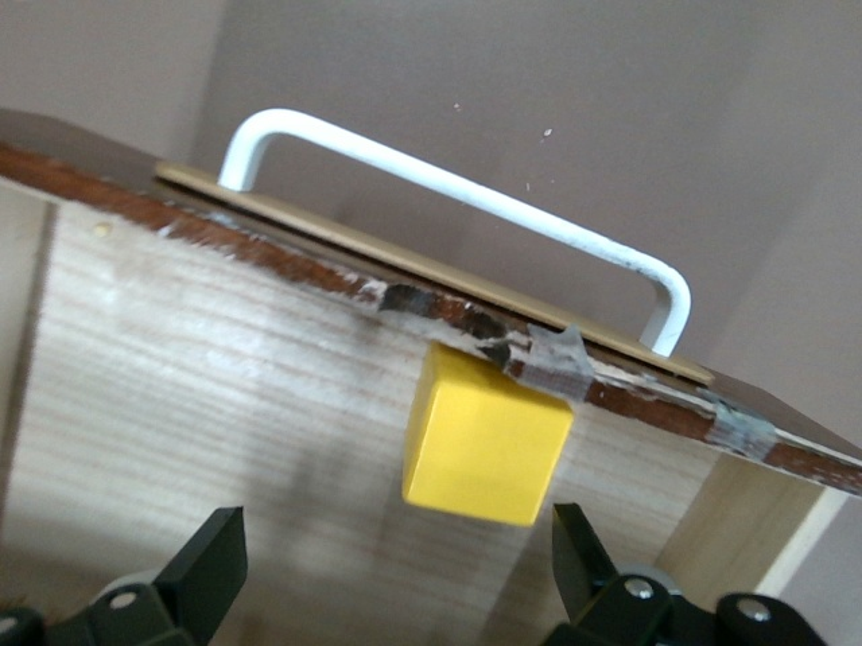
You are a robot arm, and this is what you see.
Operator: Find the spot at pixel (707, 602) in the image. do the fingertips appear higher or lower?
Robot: higher
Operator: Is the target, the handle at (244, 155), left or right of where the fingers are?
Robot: left
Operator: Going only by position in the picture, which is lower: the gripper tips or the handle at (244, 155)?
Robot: the gripper tips
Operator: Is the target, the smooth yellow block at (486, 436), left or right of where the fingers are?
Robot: right
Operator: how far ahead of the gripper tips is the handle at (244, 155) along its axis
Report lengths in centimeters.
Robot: 1.2
